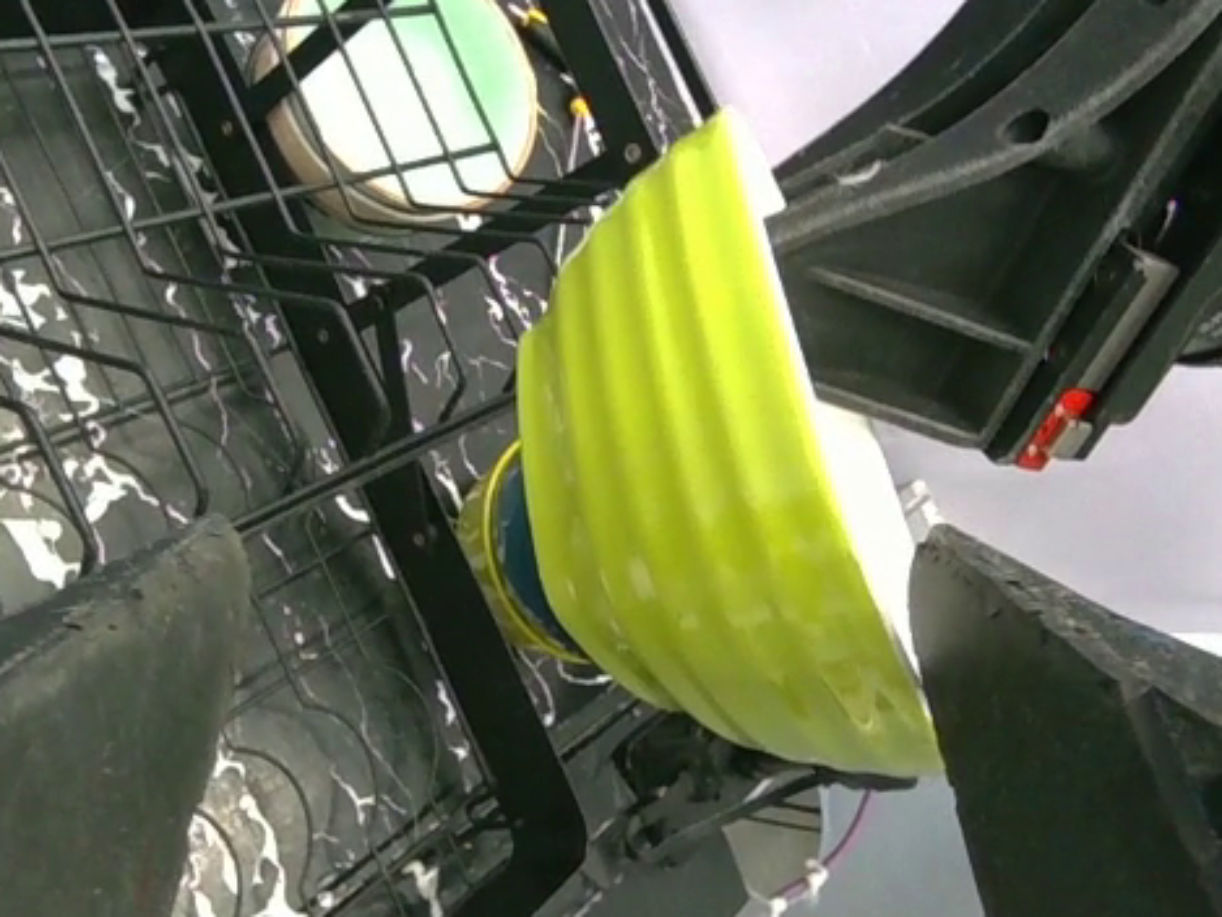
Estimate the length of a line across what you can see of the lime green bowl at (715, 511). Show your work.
Actual size ≈ 9.4 cm
Opposite edges: (598, 226), (806, 760)
Size in the image = √((806 − 598)² + (760 − 226)²) = 573 px
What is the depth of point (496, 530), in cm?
50.1
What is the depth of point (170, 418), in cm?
46.2
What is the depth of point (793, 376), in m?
0.159
